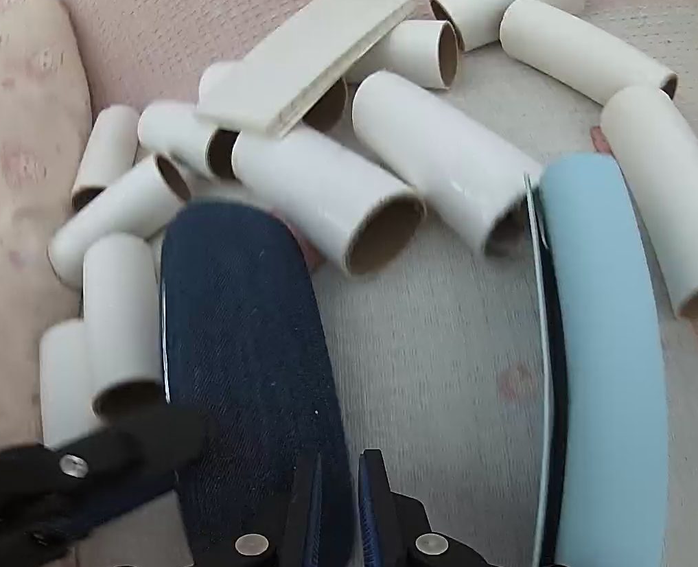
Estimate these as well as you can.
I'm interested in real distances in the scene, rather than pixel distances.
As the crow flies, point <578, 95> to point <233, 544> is 26 centimeters.
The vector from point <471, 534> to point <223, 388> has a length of 10 centimeters.
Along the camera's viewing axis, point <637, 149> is 15 centimeters out.
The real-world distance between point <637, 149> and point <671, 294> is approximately 6 centimeters.
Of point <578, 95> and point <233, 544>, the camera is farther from point <578, 95>.
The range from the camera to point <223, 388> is 12 centimeters.
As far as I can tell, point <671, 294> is 13 centimeters from the camera.
